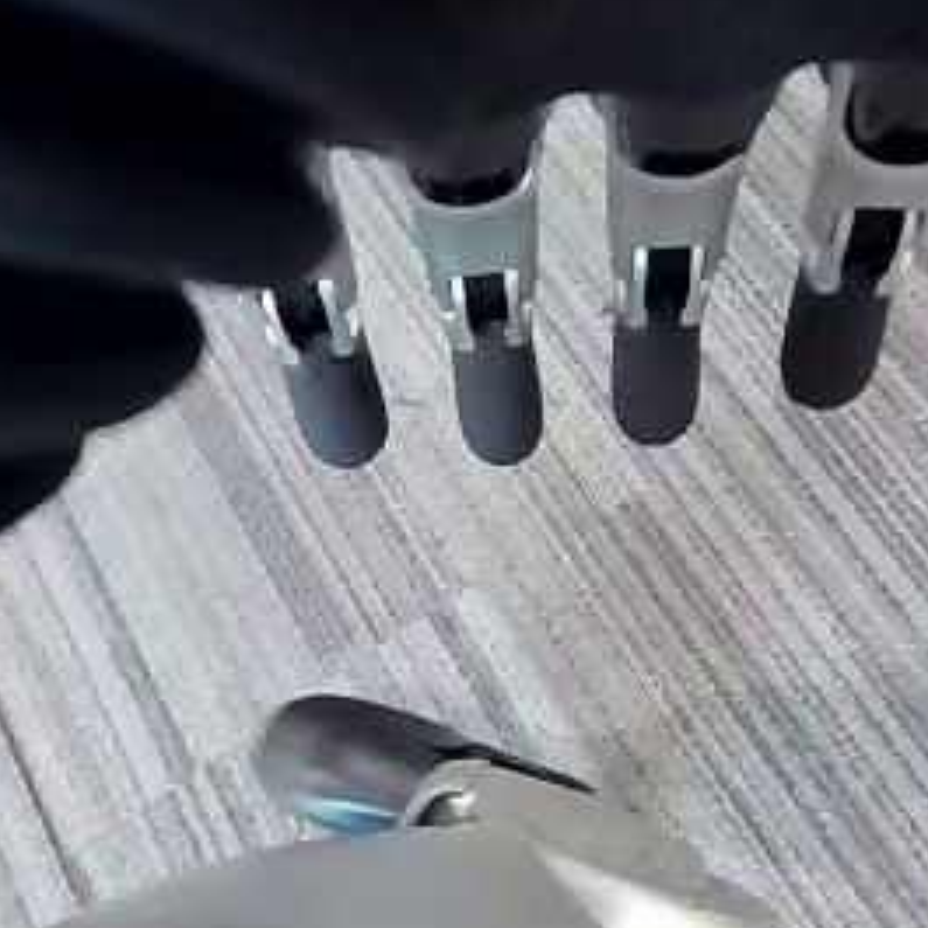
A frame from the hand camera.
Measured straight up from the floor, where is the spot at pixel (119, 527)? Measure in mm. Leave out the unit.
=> 0
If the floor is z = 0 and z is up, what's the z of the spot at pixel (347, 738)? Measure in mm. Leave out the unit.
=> 103
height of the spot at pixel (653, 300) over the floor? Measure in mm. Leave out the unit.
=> 415
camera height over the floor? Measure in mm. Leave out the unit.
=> 575
